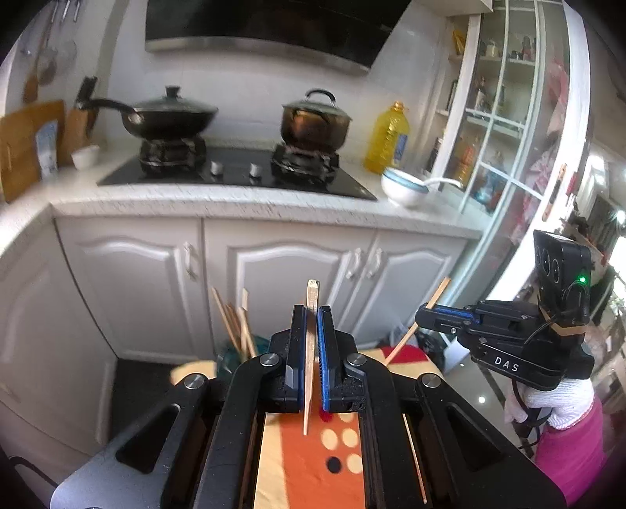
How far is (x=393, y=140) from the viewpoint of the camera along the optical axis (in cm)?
88.5

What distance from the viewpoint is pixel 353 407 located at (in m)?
0.07

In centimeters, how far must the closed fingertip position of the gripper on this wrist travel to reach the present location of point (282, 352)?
4.4

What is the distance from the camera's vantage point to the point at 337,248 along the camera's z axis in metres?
0.64

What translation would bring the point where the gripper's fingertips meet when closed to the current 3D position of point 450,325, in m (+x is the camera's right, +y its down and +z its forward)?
(0.122, 0.025, 0.048)

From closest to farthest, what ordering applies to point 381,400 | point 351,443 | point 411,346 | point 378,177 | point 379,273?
point 381,400, point 351,443, point 411,346, point 379,273, point 378,177

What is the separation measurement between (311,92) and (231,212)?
1.615ft

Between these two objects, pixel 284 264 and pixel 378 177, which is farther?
pixel 378 177

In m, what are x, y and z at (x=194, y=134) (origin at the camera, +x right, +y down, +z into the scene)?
(-0.342, -0.360, 0.594)

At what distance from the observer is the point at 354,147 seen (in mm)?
1027

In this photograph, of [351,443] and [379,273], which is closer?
[351,443]

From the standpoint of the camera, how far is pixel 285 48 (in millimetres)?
654

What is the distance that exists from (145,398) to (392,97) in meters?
1.67

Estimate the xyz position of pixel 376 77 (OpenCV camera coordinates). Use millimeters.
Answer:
(302, -804, 841)

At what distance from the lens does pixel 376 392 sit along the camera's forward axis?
0.213 feet

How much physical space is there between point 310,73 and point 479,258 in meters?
1.01

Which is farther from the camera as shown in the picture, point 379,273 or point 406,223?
point 379,273

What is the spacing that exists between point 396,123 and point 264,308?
0.87m

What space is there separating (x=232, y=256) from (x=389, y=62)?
106.9 centimetres

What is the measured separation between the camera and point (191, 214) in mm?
451

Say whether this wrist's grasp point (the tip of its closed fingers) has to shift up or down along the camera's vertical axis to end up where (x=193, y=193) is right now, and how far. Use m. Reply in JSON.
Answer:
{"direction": "up", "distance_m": 0.167}

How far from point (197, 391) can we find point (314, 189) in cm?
57.4

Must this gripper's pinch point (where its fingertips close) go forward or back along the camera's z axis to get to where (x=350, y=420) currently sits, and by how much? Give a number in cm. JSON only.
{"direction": "forward", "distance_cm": 25.1}

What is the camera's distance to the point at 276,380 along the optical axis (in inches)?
2.97

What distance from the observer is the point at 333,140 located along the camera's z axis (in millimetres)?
674

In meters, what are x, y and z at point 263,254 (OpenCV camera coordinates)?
(-0.113, -0.005, 0.588)

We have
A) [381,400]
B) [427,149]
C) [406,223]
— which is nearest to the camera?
[381,400]
